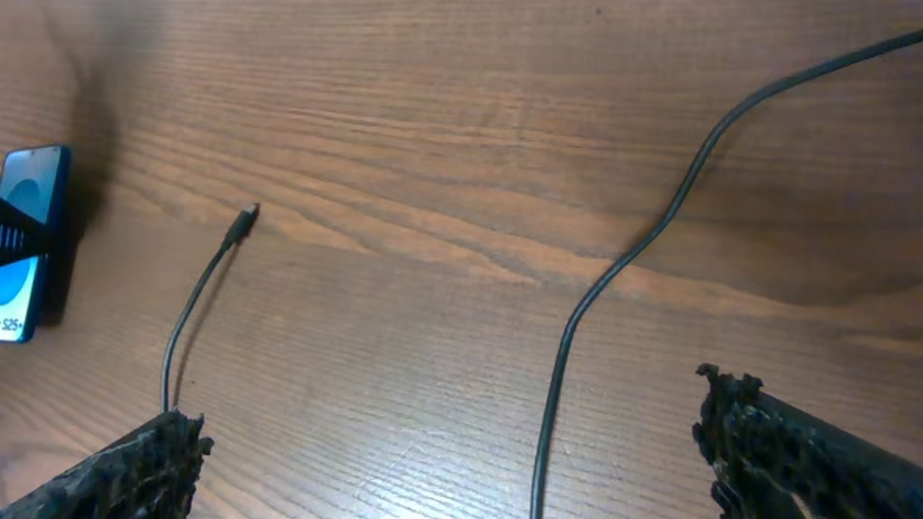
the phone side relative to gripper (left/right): left
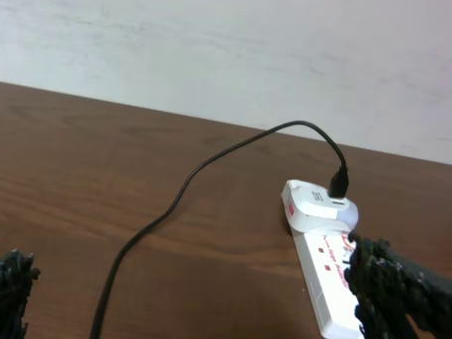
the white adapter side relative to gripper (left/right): right
